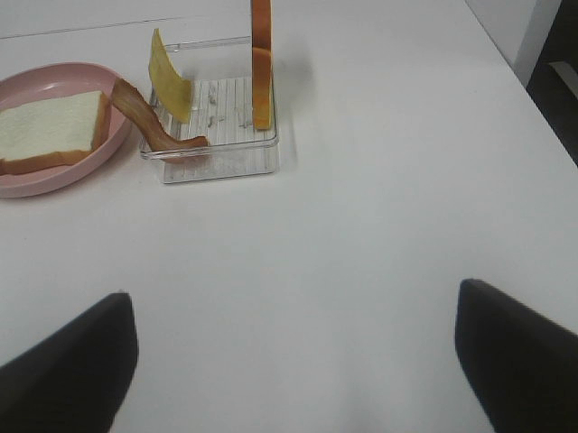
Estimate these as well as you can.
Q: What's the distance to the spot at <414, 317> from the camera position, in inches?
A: Approximately 13.9 inches.
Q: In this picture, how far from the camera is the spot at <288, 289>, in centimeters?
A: Close to 37.7 centimeters.
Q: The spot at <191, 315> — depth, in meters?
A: Maybe 0.369 meters.
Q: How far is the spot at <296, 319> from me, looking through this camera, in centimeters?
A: The depth is 35.9 centimeters.
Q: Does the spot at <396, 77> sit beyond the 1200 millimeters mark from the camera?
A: No
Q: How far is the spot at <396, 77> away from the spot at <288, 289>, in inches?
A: About 12.2 inches, straight-line.
